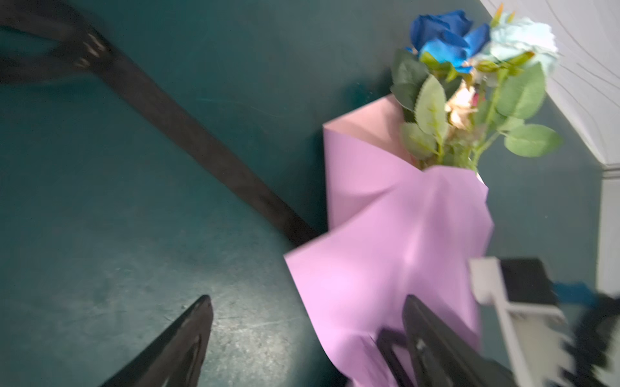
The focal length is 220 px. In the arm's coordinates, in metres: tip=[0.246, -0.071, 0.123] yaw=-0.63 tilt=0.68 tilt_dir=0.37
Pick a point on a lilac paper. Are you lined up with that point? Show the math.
Lilac paper: pixel (410, 219)
Where the gripper would land if it went straight down: (254, 259)
Offset right in the picture ≈ 0.116 m
Offset up in the picture ≈ 0.033 m
Picture right, in the arm's axes = (cos(yaw), sin(yaw)) = (cos(-0.63), sin(-0.63)) = (0.808, -0.589)
Picture up, in the arm's axes = (-sin(yaw), cos(yaw)) = (0.589, 0.808)
Move = offset right · picture right + offset up · picture up = 0.116 · (0.808, -0.589) + 0.033 · (0.589, 0.808) = (0.113, -0.042) m
New position = tip + move = (0.246, -0.071) + (0.113, -0.042) = (0.359, -0.113) m
Length of the move = √(0.113² + (-0.042)²) = 0.121 m
Lined up (within 0.02 m)? 0.121 ≥ 0.02, so no
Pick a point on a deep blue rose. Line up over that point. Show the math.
Deep blue rose: pixel (442, 36)
Where the gripper would land if it went straight down: (254, 259)
Offset right in the picture ≈ 0.201 m
Offset up in the picture ≈ 0.227 m
Picture right, in the arm's axes = (cos(yaw), sin(yaw)) = (cos(-0.63), sin(-0.63)) = (0.808, -0.589)
Picture up, in the arm's axes = (-sin(yaw), cos(yaw)) = (0.589, 0.808)
Move = offset right · picture right + offset up · picture up = 0.201 · (0.808, -0.589) + 0.227 · (0.589, 0.808) = (0.296, 0.065) m
New position = tip + move = (0.246, -0.071) + (0.296, 0.065) = (0.542, -0.006) m
Length of the move = √(0.296² + 0.065²) = 0.303 m
Lined up already (within 0.02 m)? 0.303 ≥ 0.02, so no
